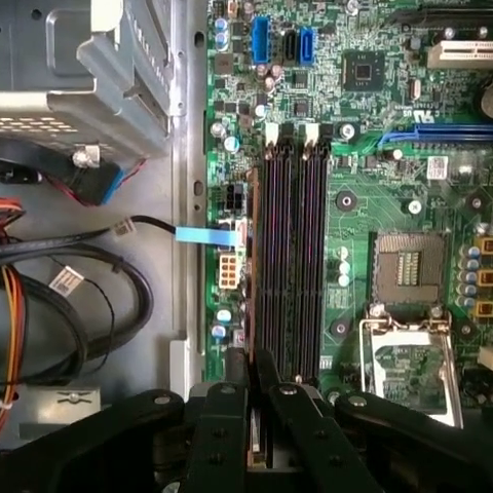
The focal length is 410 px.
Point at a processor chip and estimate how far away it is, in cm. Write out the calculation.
Position in the image: (409, 259)
Edge pixels: (374, 268), (443, 268)
Apparent span = 443 − 374 = 69 px
Real span ≈ 4.1 cm
Distance = focal length × real span ÷ apparent span = 410 × 4.1 ÷ 69 = 24.4 cm
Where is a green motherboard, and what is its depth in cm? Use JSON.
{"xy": [377, 154], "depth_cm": 22.9}
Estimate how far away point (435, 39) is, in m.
0.218
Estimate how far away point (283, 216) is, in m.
0.228
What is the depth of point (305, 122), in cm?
22.6
